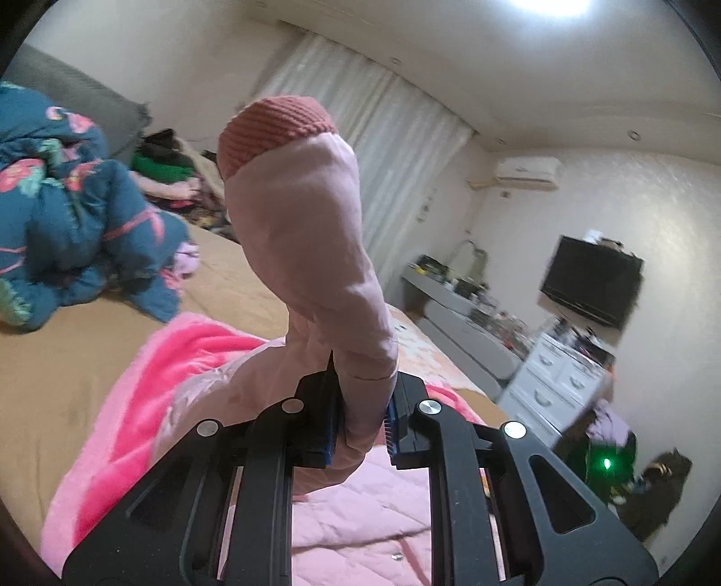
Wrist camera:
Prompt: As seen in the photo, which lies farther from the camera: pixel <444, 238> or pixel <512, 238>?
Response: pixel <444, 238>

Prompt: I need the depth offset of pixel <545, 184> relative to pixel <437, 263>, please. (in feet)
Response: -3.6

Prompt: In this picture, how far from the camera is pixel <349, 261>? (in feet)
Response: 0.2

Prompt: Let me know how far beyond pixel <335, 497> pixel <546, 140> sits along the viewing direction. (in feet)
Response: 5.8

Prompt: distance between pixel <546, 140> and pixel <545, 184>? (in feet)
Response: 1.7

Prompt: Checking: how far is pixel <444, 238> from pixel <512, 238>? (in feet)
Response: 3.1

